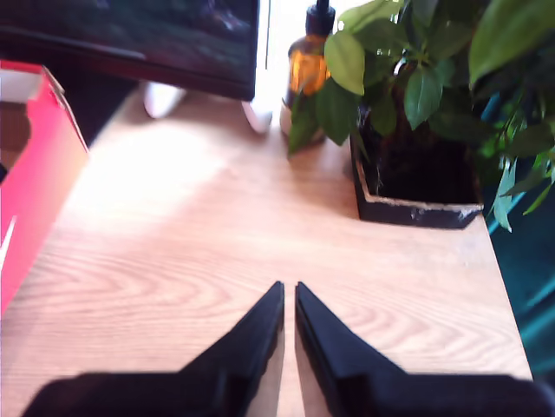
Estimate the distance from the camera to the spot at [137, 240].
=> roughly 38.6 cm
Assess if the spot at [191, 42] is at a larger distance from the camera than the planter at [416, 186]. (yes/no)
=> no
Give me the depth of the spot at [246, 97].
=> roughly 35.9 cm
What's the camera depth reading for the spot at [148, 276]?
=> roughly 36.3 cm
